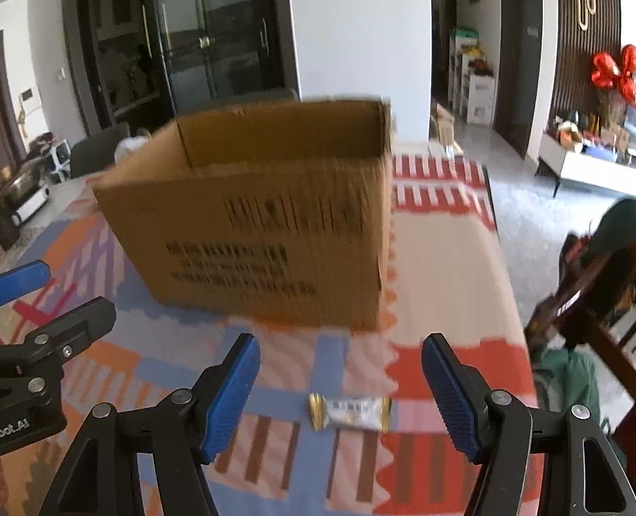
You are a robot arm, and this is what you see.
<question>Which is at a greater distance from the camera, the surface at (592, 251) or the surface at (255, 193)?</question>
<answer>That would be the surface at (592, 251).</answer>
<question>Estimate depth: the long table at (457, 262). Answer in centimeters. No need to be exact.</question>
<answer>The long table at (457, 262) sits about 28cm away.</answer>
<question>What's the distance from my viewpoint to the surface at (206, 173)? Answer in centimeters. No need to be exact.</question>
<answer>16cm.</answer>
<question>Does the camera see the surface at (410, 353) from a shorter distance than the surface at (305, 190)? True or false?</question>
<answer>False.</answer>
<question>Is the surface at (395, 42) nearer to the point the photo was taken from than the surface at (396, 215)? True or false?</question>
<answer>False.</answer>
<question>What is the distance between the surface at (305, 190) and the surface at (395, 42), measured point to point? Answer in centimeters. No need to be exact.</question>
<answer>The distance is about 124cm.</answer>
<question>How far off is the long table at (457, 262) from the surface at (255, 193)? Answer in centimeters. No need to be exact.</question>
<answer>Estimated: 22cm.</answer>
